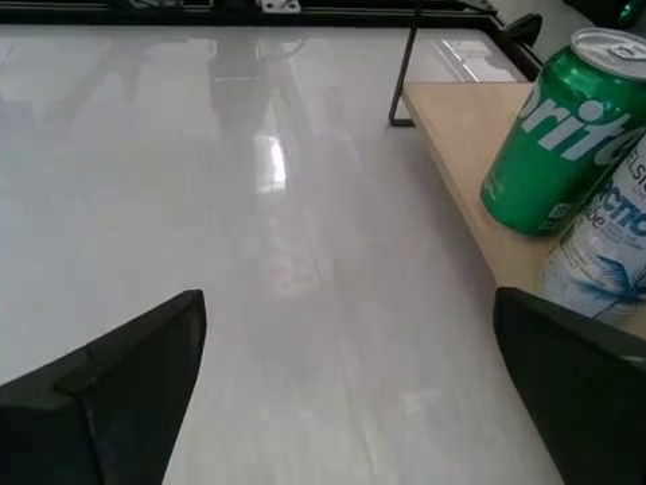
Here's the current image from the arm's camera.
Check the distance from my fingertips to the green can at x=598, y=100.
20.8 centimetres
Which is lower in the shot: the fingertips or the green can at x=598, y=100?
the fingertips
